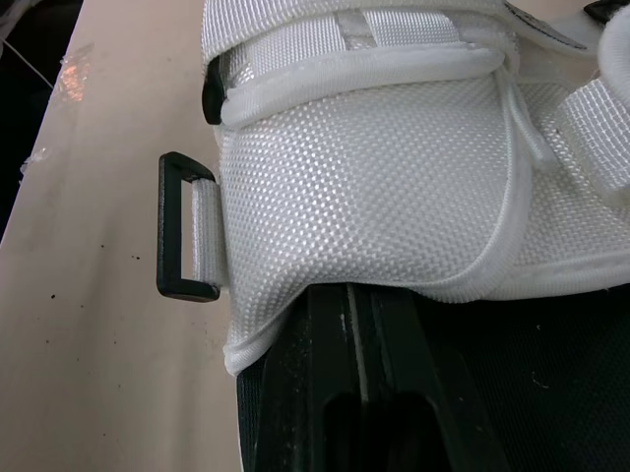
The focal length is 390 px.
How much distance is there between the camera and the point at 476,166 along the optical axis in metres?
0.08

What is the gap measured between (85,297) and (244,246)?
9.8 cm

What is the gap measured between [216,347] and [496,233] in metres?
0.09

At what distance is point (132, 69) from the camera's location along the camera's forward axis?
0.23 m

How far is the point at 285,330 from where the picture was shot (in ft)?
0.22

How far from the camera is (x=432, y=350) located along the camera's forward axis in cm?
6.1

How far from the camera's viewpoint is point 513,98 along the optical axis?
0.09 meters

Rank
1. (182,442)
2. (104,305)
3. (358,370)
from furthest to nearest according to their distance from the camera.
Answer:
(104,305)
(182,442)
(358,370)

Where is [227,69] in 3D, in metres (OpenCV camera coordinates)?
(-0.019, -0.037, 0.087)

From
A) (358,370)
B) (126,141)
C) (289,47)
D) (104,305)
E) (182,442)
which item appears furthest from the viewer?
(126,141)

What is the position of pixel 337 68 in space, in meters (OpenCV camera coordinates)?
(0.004, -0.031, 0.073)

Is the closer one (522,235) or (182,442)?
(522,235)

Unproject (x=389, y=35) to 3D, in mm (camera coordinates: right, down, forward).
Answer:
(15, -39, 76)

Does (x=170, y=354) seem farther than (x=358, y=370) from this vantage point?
Yes

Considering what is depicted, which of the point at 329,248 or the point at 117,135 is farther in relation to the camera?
the point at 117,135

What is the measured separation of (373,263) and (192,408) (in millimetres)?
78

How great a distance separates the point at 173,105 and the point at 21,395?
0.14 meters

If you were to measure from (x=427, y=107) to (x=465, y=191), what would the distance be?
0.063ft

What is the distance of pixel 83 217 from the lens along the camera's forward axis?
0.554 ft

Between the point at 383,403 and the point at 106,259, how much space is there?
0.440 ft

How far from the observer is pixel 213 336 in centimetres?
12.2

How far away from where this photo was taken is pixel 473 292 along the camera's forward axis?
7.2 centimetres

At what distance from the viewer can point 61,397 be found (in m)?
0.12
